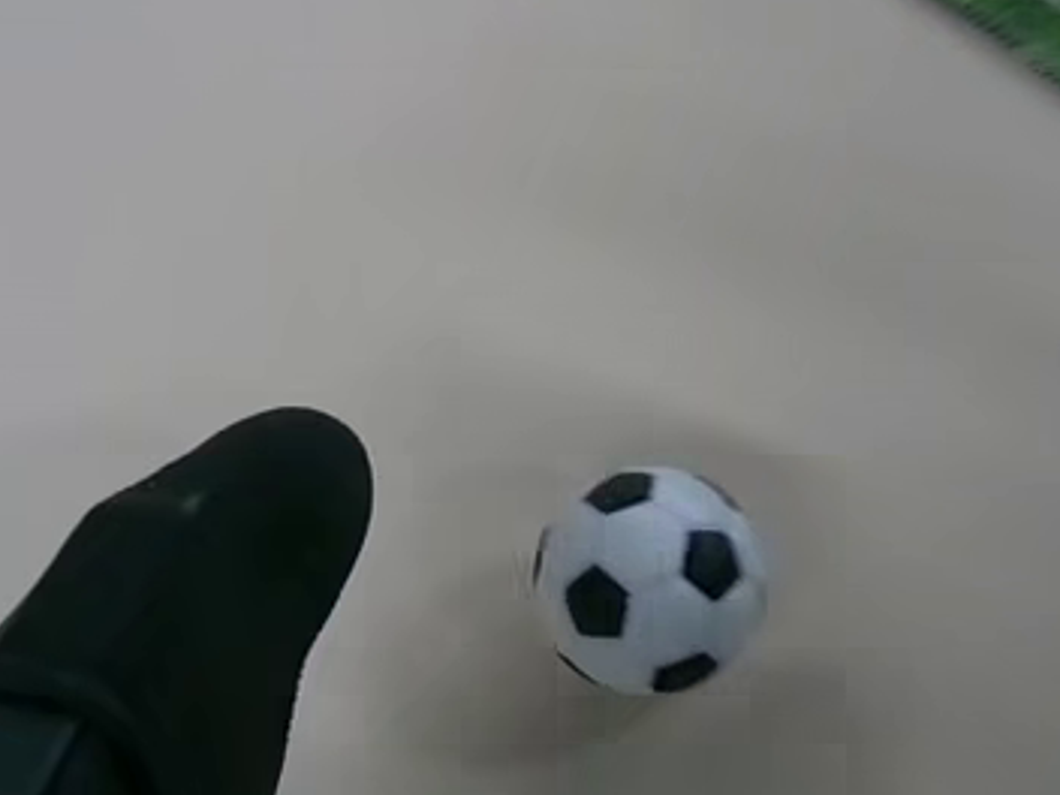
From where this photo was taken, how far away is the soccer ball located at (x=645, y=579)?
10.4 cm.
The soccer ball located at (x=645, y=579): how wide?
2.1 cm.
